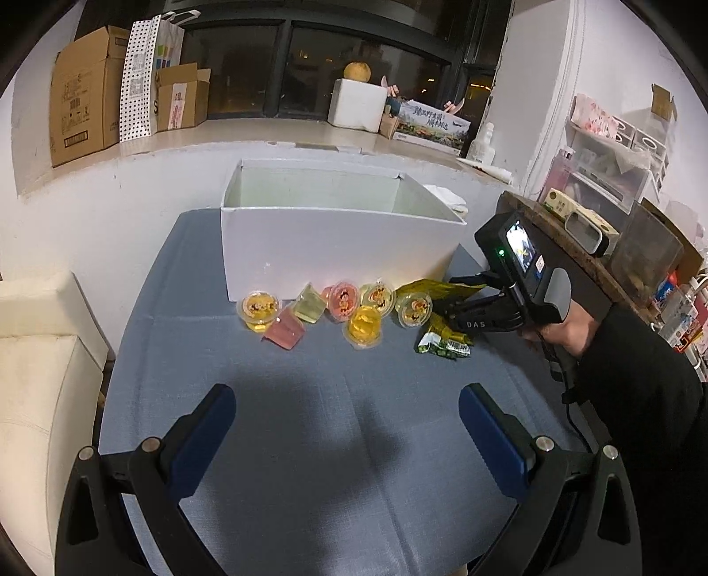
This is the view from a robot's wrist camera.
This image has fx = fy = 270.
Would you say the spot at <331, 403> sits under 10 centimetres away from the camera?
No
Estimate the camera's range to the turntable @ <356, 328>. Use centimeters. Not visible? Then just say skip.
skip
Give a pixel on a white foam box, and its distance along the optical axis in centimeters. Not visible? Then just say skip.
<357, 104>, 72.2 centimetres
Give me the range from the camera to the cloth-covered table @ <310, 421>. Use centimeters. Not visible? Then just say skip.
22.1
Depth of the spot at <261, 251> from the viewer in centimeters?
26.8
